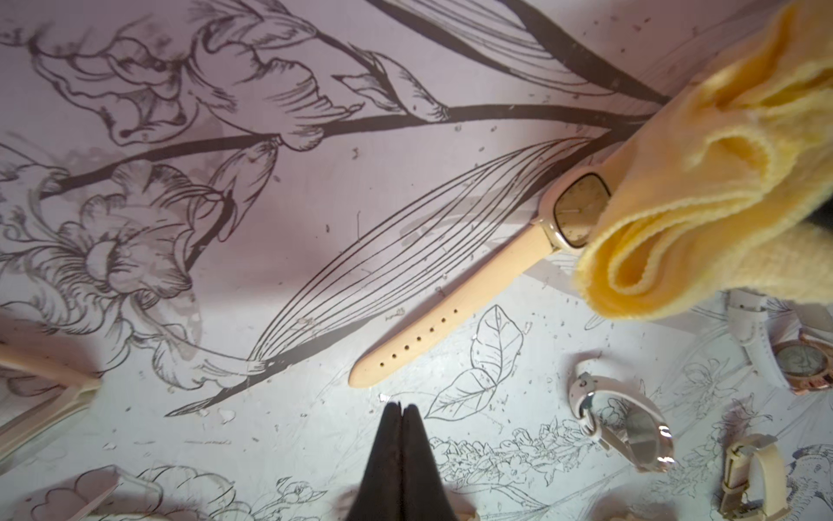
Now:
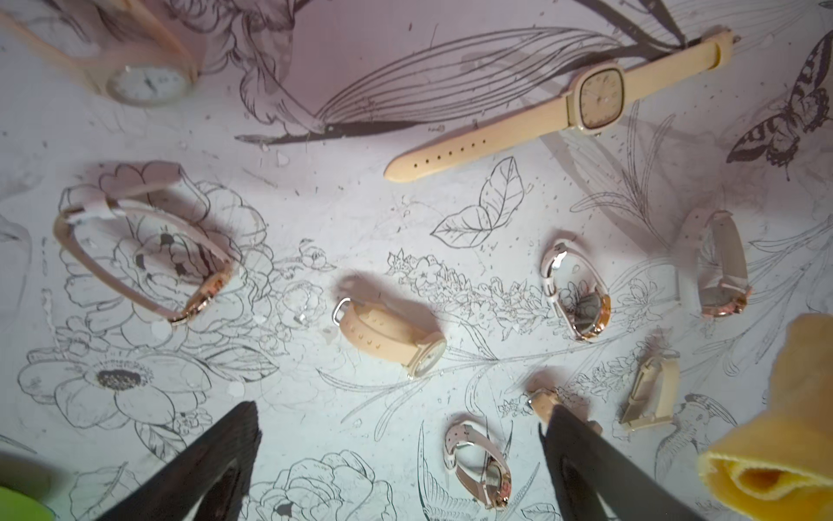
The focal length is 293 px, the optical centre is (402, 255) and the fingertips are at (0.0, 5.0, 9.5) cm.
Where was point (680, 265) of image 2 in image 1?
[742, 338]
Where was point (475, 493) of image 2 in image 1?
out of view
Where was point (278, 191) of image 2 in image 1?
[234, 446]
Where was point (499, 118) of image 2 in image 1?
[466, 274]
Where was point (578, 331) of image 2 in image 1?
[640, 463]
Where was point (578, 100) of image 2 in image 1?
[555, 224]
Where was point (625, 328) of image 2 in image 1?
[693, 416]
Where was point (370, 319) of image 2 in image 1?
out of view
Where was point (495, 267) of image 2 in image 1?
[513, 419]
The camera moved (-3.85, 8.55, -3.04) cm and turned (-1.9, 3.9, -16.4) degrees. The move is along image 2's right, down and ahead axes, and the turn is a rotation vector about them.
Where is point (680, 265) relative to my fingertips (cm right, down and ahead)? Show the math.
Same point in image 1: (742, 338)
Lens distortion: small
Corrected for the turn = (742, 338) rotated by (1.9, -3.9, 16.4) degrees = (663, 405)
Parallax in y = 405 - 265 = 140 px
Pixels from centre = 405 - 255 = 150 px
Depth = (focal length × move down - pixels from centre × move ahead) / parallax = (293 × 8.55 - 150 × (-3.04)) / 140 = (2505.15 - (-456)) / 140 = 2961.15 / 140 = 21.2 cm
Right of the camera = (x - centre x) × depth / focal length = (680 - 402) × 21.2 / 293 = 20.1 cm
Down from the camera = (y - centre y) × depth / focal length = (265 - 255) × 21.2 / 293 = 0.7 cm
Offset = (right, down, depth) - fingertips = (20.1, 0.7, 21.2) - (0.0, 5.0, 9.5) = (20.1, -4.3, 11.7) cm
Between the fingers? no
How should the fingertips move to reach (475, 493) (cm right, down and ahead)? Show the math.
Same point in image 1: out of view, so can't triangulate
Depth ≈ 24.1 cm
Right of the camera ≈ 6.1 cm
Down from the camera ≈ 18.4 cm
Offset = (right, down, depth) - fingertips = (6.1, 18.4, 24.1) - (0.0, 5.0, 9.5) = (6.1, 13.4, 14.6) cm
Between the fingers? no
